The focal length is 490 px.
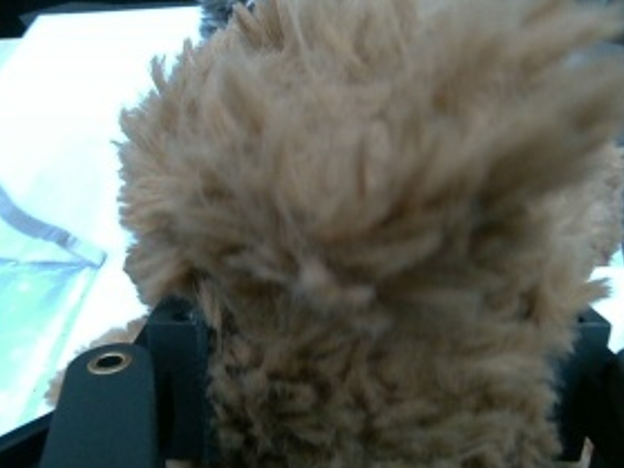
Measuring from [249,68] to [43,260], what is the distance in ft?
0.934

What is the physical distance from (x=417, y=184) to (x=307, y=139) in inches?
0.70

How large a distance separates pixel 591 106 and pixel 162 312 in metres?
0.071

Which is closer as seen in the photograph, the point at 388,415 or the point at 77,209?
the point at 388,415

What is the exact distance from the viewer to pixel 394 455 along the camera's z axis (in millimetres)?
73

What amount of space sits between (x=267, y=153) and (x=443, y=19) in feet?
0.112

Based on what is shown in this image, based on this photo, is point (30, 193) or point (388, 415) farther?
point (30, 193)

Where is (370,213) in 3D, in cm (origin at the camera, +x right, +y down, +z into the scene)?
(0.8, -0.3, 6.8)

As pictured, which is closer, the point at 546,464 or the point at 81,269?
the point at 546,464

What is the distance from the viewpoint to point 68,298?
298 mm

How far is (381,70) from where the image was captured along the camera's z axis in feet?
0.245

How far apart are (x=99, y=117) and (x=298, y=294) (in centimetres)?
37.4

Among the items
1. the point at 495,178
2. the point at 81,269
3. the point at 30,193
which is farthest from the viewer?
the point at 30,193

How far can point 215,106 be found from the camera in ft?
0.269

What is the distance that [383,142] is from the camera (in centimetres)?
7.0

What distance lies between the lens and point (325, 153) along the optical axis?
7.1 centimetres

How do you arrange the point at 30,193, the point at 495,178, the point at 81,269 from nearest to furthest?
the point at 495,178 < the point at 81,269 < the point at 30,193

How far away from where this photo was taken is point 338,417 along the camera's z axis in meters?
0.073

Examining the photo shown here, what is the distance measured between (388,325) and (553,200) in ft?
0.095

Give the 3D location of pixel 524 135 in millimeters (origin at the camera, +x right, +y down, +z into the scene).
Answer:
(29, -13, 65)

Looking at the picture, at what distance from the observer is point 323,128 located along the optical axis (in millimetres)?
73

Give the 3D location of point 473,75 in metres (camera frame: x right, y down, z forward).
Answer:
(0.023, -0.023, 0.071)

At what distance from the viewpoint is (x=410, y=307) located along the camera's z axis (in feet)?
0.227
